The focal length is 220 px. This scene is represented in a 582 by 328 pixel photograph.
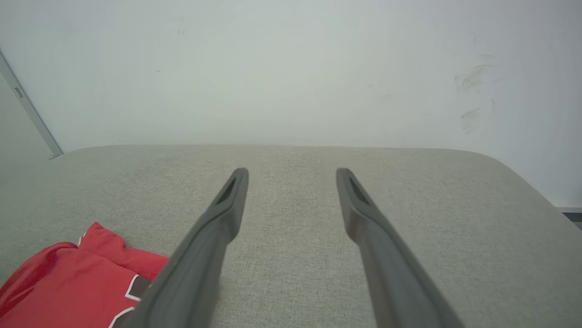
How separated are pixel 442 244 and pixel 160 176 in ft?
1.543

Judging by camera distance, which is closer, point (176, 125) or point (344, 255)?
point (344, 255)

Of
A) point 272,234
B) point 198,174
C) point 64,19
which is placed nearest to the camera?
point 272,234

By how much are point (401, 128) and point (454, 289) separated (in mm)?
487

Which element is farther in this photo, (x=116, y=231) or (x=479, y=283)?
(x=116, y=231)

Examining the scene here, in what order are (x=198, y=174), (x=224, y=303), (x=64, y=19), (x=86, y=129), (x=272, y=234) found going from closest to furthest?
(x=224, y=303) < (x=272, y=234) < (x=198, y=174) < (x=64, y=19) < (x=86, y=129)

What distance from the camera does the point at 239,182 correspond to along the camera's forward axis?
9.6 centimetres

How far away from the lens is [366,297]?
0.219m

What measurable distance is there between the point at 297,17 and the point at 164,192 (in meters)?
0.495

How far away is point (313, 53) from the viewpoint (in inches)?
22.46

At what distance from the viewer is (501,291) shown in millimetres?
213

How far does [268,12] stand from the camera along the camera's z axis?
0.542 metres

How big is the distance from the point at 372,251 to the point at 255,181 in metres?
0.336

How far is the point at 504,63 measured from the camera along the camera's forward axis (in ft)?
1.671

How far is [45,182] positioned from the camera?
0.451 metres

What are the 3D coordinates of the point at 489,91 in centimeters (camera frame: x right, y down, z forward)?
(50.6, -17.7, 54.4)

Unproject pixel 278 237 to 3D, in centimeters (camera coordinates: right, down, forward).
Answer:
(-1.4, 9.7, 28.3)

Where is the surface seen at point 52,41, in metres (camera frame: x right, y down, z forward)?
(-0.766, -0.387, 0.664)

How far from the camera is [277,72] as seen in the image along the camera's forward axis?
60.6cm

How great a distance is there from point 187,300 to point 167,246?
0.273m

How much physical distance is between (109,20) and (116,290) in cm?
75.0

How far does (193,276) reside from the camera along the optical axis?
60 mm
